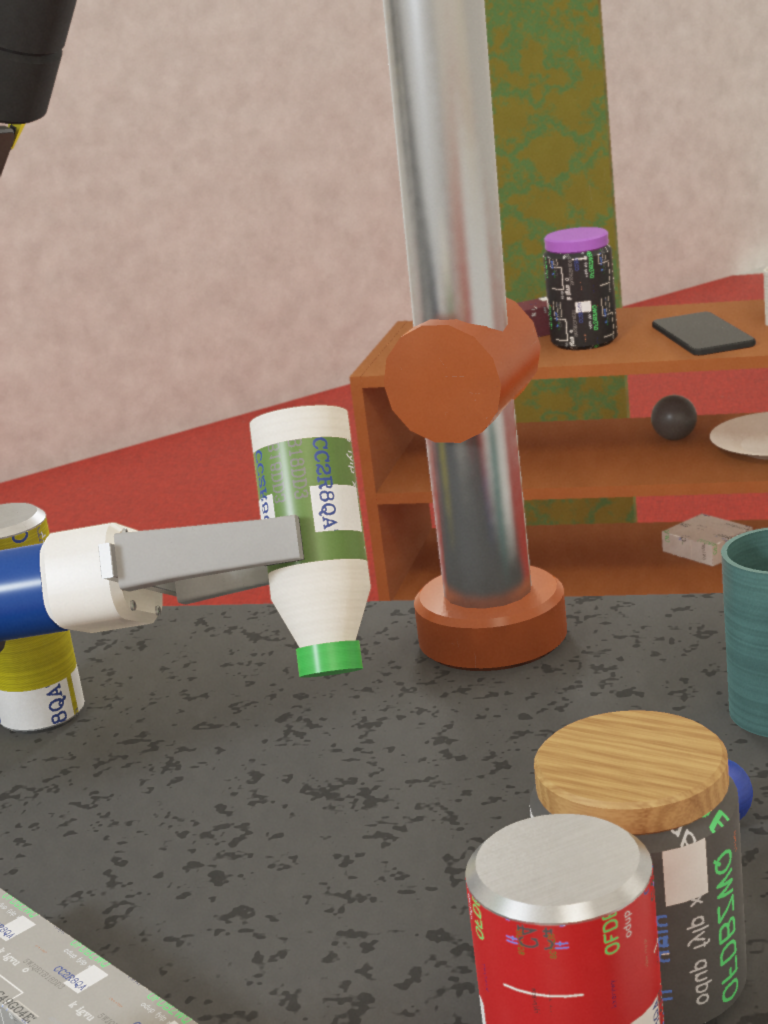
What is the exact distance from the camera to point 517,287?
8.775ft

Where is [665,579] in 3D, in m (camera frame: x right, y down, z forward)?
(0.335, 0.080, 1.903)

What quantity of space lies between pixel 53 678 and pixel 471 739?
258 millimetres

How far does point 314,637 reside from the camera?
73.8 cm

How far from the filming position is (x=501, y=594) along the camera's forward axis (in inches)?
38.63

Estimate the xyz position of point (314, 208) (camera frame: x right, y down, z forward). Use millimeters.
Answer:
(-188, -820, 4321)

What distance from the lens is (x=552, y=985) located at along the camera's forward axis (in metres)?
0.546

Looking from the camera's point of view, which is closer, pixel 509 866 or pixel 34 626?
pixel 509 866

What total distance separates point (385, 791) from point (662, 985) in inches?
9.95

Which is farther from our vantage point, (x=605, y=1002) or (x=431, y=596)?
(x=431, y=596)

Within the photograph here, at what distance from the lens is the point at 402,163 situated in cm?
90.4

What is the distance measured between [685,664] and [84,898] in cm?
38.0

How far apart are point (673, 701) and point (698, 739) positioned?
26.7 cm

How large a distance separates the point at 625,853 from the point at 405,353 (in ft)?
1.400

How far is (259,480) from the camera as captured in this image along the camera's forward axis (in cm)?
75.4

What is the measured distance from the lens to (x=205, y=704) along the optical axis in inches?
38.79

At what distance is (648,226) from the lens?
493.8 centimetres

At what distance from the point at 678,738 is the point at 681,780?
0.033 metres

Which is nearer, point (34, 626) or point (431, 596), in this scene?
point (34, 626)

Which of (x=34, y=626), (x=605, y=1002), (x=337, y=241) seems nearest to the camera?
(x=605, y=1002)

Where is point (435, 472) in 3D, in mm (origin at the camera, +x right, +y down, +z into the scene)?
(31, -24, 967)

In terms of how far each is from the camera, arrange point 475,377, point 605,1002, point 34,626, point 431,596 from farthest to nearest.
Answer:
point 431,596 → point 475,377 → point 34,626 → point 605,1002

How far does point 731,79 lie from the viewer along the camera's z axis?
4.969m
